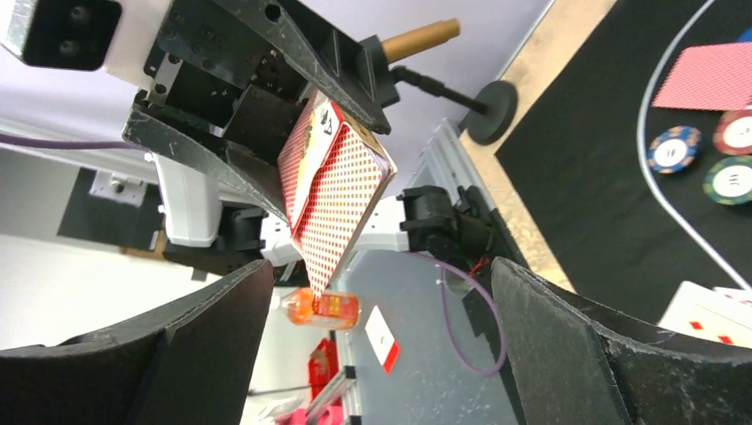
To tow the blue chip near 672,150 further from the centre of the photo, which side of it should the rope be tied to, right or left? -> right
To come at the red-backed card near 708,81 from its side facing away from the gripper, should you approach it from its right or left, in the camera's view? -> right
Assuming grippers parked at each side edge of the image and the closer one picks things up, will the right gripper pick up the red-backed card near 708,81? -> yes
